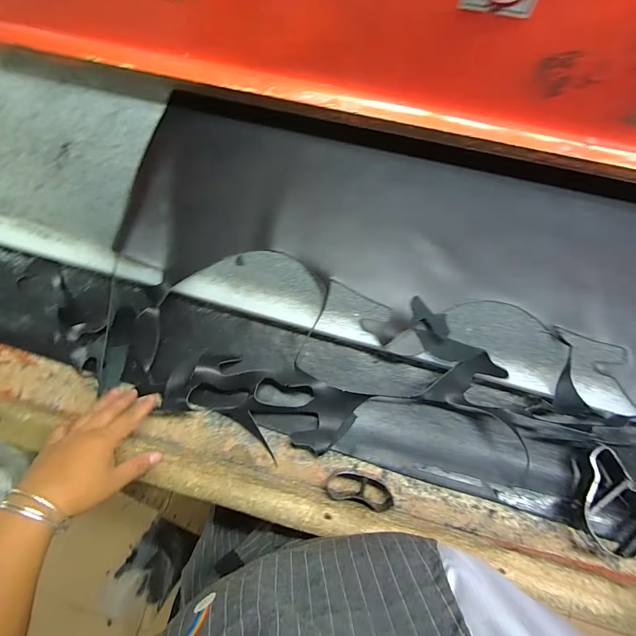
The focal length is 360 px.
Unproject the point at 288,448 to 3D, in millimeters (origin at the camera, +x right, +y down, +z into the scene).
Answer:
(-39, 170, 470)

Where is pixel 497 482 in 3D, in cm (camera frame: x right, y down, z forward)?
(22.7, 20.7, 45.2)

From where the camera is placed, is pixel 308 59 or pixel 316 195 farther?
pixel 316 195

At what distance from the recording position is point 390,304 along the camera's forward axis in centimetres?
47.8

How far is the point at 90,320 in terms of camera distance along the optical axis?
1.664 feet

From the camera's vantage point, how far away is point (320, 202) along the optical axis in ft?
1.661

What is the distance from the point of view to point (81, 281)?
0.530 meters

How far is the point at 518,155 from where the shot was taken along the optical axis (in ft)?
1.502

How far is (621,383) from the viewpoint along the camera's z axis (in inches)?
17.69

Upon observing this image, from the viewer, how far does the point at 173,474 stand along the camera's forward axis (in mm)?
425

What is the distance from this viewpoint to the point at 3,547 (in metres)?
0.293

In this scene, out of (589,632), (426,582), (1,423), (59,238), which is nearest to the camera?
(426,582)

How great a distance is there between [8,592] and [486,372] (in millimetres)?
514

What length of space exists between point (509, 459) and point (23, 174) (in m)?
0.785

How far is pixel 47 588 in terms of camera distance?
1.173m

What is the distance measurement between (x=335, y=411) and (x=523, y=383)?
0.787ft

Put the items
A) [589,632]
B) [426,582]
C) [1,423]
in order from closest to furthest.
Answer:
[426,582]
[589,632]
[1,423]

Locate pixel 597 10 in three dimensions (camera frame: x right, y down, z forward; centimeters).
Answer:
(23.5, -25.9, 30.2)

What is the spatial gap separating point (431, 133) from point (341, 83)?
0.418 ft

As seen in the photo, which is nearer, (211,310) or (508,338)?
(508,338)

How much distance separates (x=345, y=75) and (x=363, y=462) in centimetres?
47.7

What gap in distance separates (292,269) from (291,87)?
0.758ft

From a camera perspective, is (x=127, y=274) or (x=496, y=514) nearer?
(x=496, y=514)
